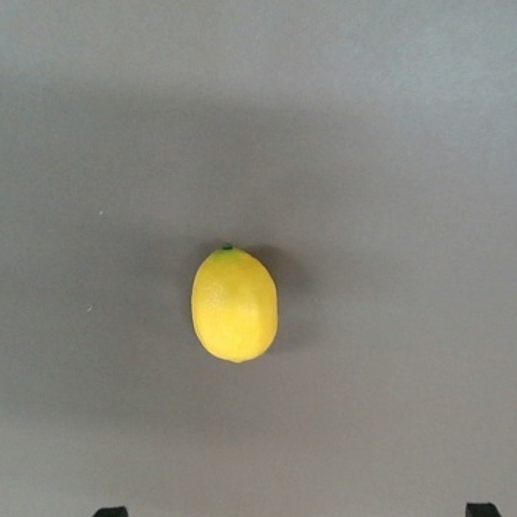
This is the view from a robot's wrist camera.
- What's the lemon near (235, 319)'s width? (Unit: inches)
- 2.4 inches
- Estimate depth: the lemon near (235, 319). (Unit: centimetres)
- 40.7 centimetres
